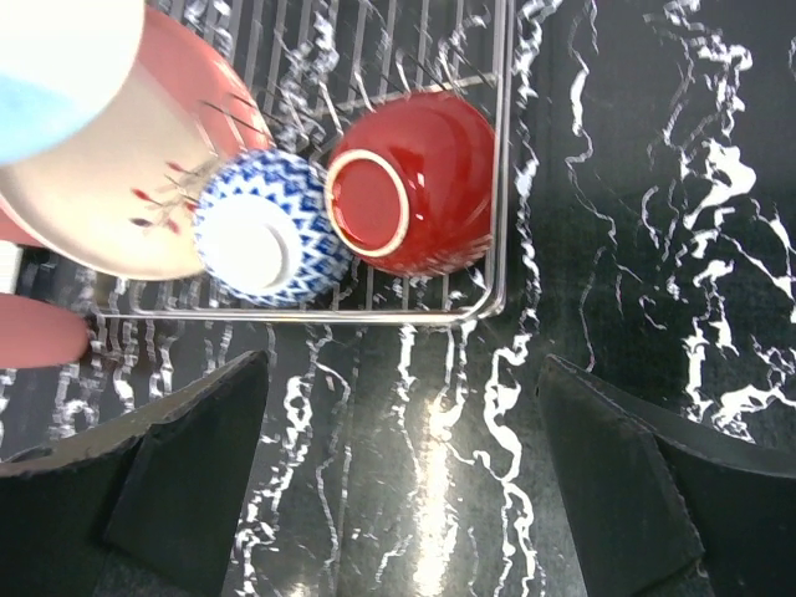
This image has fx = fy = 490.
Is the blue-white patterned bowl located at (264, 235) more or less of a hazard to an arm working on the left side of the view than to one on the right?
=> more
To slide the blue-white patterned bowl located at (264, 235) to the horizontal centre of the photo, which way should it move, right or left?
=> right
